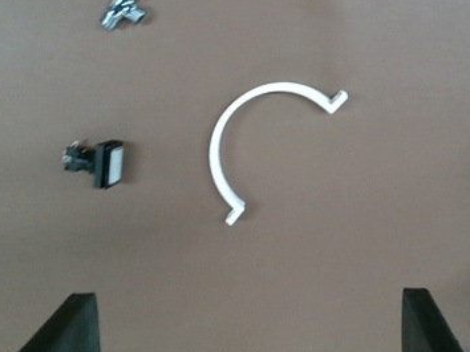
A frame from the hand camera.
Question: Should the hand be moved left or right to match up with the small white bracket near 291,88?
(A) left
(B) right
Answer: B

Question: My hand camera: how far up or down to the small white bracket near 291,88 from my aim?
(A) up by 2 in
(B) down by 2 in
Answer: A

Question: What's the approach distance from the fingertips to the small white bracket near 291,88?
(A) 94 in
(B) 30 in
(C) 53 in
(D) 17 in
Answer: D

